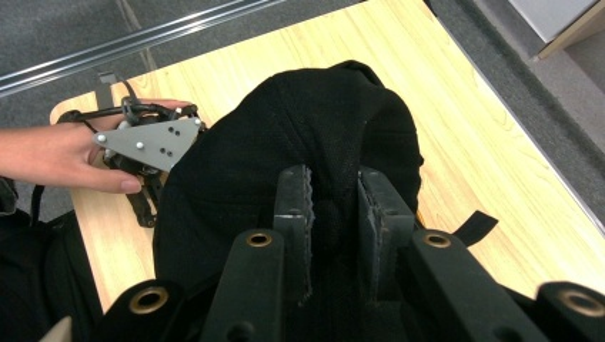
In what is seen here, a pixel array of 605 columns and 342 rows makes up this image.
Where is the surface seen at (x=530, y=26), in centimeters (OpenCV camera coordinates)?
(92.7, -58.8, 125.1)

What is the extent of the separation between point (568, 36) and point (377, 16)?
1144 millimetres

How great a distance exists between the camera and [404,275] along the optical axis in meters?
0.075

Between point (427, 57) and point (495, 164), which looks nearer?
point (495, 164)

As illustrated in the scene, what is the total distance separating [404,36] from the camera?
50.0cm

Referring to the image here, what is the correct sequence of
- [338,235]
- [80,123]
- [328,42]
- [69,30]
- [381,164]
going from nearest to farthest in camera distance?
[338,235] < [381,164] < [80,123] < [328,42] < [69,30]

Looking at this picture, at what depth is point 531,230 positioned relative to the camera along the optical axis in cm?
40.7

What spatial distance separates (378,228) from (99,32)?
4.744 ft

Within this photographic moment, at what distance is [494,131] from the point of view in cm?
45.3

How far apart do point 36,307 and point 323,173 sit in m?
0.461

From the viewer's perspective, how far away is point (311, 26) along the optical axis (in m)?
0.493

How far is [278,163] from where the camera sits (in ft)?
0.419

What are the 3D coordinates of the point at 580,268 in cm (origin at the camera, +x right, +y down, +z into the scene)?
(35.6, 12.6, 39.5)

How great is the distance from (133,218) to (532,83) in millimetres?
1497

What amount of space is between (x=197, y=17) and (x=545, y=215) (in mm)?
1279

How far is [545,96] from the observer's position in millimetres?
1233

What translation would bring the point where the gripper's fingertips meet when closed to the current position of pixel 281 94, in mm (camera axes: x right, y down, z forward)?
(-18, -40, 25)

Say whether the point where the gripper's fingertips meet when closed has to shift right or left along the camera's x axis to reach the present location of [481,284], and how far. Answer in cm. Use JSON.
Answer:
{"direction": "right", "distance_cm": 2.5}

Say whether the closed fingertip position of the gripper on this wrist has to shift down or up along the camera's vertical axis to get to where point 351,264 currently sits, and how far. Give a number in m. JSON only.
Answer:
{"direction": "down", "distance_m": 0.025}

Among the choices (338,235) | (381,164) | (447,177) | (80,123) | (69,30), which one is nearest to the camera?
(338,235)

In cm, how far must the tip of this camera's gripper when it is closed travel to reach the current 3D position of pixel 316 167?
1.0

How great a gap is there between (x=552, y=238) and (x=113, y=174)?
20.83 inches

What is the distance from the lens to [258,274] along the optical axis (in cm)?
6.2

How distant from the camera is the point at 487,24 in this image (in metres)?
1.333

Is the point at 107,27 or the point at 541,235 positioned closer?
the point at 541,235

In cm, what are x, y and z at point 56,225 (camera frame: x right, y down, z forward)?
(-38.8, 8.7, 48.5)
